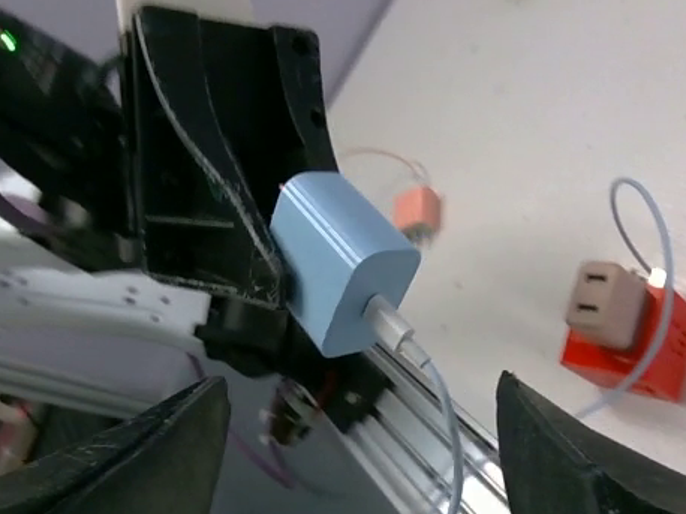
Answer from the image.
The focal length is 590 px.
Pushing the orange-red plastic block @ x=602, y=366 from its left side in the image, would it travel toward the edge or the middle of the photo?
A) the middle
B) the edge
B) the edge
Should the camera pan right to bring the plug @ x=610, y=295 to the centre of the shot?
A) yes
B) no
A) yes
In a selfie-style mirrored version of this photo, is the plug on the left side?
A) no
B) yes
B) yes
